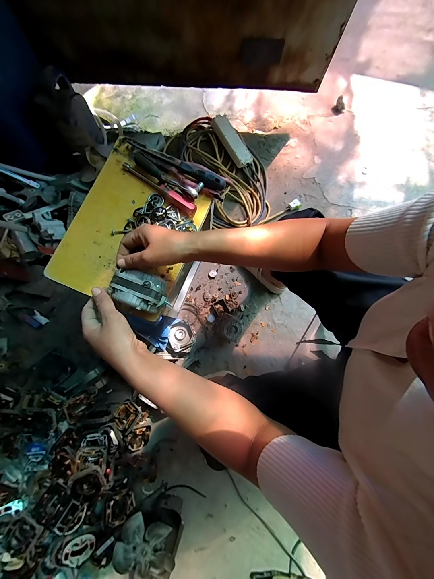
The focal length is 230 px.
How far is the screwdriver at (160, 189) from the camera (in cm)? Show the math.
Edges: (124, 163), (195, 213)
Actual size across the view ≈ 17.8 cm
Size in pixels = √((195 − 124)² + (213 − 163)²) = 87 px
Distance from the camera = focal length × actual size ÷ size in pixels = 230 × 17.8 ÷ 87 = 47.1 cm
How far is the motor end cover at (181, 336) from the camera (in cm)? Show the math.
Edges: (180, 320), (179, 352)
Actual size across the view ≈ 10.9 cm
Size in pixels = √((180 − 179)² + (352 − 320)²) = 32 px
Distance from the camera = focal length × actual size ÷ size in pixels = 230 × 10.9 ÷ 32 = 78.3 cm
